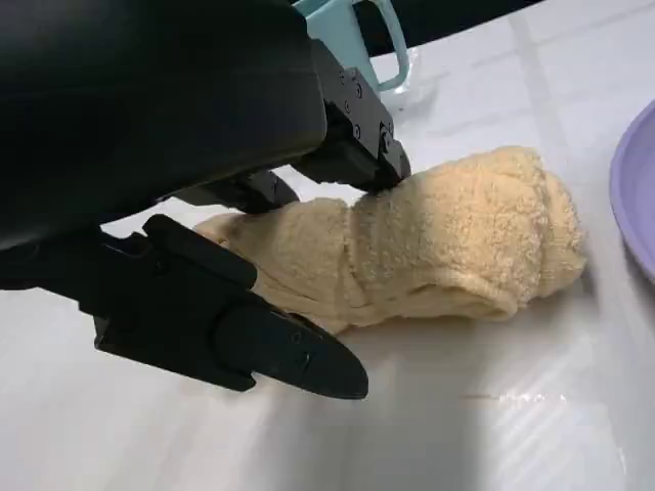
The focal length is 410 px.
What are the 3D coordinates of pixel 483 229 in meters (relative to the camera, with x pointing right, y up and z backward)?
(0.049, 0.006, -0.130)

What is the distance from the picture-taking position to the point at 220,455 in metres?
0.179

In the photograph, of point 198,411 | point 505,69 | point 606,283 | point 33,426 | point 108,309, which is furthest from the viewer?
point 505,69

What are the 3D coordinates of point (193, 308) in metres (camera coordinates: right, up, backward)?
(-0.030, -0.013, -0.087)

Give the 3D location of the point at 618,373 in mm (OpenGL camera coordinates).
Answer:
(94, -42, -131)

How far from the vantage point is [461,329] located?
169 mm

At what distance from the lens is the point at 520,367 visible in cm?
14.7

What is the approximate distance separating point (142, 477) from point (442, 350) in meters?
0.154

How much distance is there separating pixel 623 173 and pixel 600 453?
106mm

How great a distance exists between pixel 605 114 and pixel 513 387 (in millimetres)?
172

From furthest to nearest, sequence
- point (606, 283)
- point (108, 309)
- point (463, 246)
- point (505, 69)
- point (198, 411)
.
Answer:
1. point (505, 69)
2. point (198, 411)
3. point (606, 283)
4. point (463, 246)
5. point (108, 309)

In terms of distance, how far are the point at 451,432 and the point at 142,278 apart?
0.386ft

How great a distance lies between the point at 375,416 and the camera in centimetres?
15.9

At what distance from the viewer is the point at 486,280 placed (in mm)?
129

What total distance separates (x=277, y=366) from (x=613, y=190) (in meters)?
0.140

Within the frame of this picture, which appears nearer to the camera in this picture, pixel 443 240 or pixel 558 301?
pixel 443 240

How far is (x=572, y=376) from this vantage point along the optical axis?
13.7 centimetres

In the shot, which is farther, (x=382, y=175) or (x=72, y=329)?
(x=72, y=329)

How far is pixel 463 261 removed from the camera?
129mm

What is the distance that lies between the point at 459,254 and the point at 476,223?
12mm

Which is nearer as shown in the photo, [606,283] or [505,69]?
[606,283]

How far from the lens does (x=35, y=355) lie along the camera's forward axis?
0.328m

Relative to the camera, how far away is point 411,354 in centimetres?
17.2
